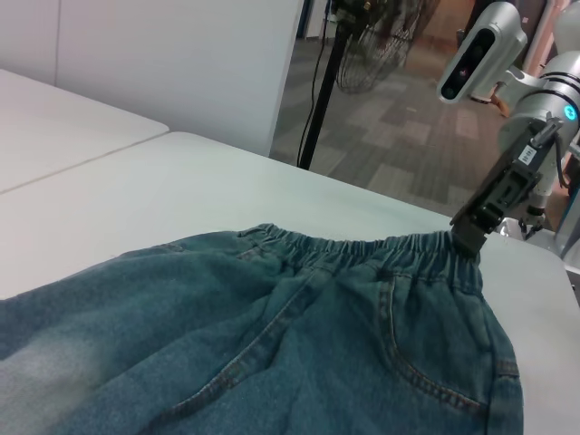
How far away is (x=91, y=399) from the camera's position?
281 millimetres

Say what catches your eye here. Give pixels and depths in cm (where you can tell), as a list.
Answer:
- fan stand [330, 81]: 159.5 cm
- waist [362, 249]

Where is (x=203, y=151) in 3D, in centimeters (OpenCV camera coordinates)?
(-11.5, -9.9, 78.9)

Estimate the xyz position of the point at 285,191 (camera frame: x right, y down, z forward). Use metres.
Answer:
(0.002, -0.038, 0.720)

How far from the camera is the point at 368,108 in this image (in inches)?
169.51

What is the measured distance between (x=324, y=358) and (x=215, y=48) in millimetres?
600

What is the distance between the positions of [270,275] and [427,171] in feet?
9.126

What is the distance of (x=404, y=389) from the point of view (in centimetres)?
37.4

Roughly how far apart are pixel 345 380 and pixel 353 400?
0.017 metres

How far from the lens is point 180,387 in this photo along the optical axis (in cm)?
31.4

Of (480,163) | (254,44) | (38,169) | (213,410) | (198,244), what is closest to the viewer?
(213,410)

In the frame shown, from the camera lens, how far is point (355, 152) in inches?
123.33

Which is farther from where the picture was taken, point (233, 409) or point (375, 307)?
point (375, 307)

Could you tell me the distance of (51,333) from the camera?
33.2 centimetres

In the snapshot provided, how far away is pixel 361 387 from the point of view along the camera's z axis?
0.367 metres

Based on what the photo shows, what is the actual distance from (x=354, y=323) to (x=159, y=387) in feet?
0.567

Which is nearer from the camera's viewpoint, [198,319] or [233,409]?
[233,409]

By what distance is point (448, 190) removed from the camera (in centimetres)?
285.8
